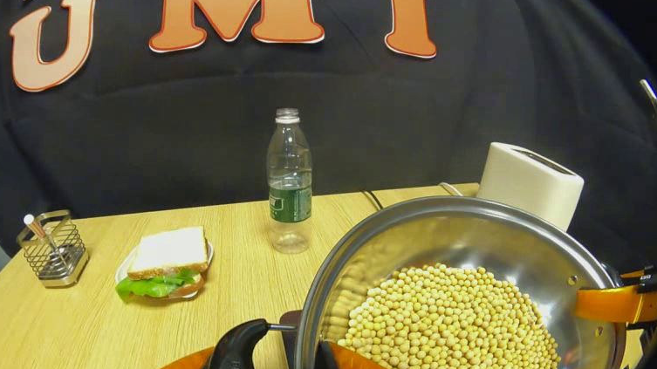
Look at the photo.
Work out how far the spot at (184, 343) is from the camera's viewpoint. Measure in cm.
18.5cm
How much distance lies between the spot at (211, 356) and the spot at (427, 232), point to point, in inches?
7.3in
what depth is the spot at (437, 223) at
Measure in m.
0.217m
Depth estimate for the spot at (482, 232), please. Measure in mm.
223mm
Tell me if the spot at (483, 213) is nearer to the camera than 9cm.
no
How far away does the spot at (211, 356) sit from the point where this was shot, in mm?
96mm
